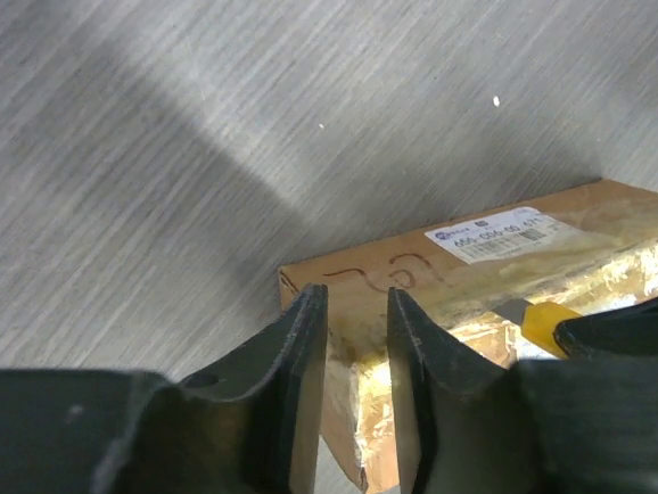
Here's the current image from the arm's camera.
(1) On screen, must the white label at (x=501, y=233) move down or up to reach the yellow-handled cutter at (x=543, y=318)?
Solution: down
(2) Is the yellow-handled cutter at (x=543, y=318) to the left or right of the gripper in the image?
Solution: right
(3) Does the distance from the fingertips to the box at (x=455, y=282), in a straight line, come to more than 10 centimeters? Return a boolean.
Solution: false
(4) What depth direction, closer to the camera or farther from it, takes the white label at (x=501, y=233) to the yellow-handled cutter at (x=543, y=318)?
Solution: closer
